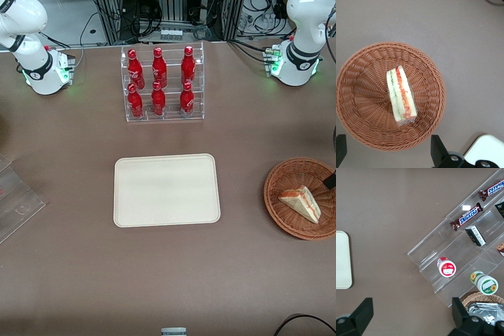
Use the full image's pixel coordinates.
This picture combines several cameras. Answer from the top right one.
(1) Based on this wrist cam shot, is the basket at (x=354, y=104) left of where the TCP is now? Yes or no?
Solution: Yes
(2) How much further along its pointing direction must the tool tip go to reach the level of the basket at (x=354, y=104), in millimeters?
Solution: 261 mm
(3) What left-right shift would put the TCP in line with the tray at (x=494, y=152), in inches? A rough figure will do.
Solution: 12 in to the right
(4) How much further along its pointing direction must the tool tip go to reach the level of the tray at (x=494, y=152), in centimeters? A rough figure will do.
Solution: 26 cm
